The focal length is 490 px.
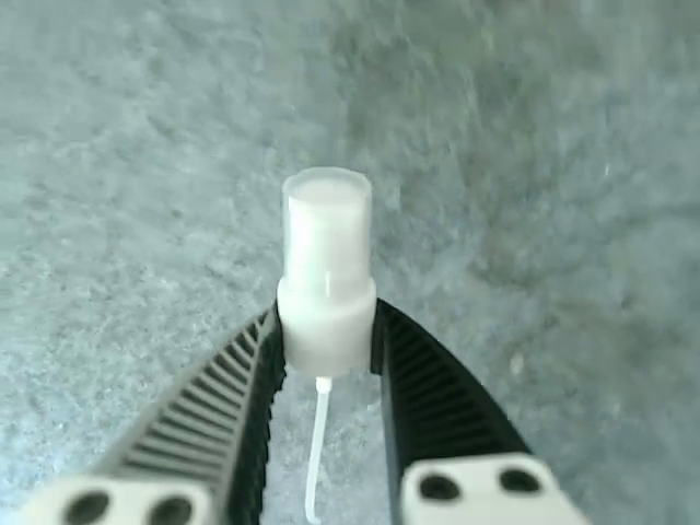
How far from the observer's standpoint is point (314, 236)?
111mm

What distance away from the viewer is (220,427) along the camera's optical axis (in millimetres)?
89

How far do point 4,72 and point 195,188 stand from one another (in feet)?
0.322

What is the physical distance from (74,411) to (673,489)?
0.270 metres

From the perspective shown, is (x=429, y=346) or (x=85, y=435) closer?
(x=429, y=346)

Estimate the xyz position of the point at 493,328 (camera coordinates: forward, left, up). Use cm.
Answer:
(20.6, -6.1, -2.7)

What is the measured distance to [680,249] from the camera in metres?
0.193

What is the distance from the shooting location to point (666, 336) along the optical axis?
0.199 meters

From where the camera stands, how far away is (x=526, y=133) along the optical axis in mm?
193

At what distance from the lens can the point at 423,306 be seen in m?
0.208

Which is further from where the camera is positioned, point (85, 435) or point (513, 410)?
point (85, 435)

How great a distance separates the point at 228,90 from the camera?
0.204 meters

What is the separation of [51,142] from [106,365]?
103 millimetres

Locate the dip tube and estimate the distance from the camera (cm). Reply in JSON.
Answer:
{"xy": [317, 448], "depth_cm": 22.3}

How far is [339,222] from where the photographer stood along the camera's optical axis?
0.358 ft

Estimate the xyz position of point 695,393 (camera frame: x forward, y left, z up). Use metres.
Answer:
(0.201, -0.141, -0.052)

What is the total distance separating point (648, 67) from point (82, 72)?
0.226 meters

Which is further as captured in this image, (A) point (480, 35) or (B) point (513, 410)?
(B) point (513, 410)
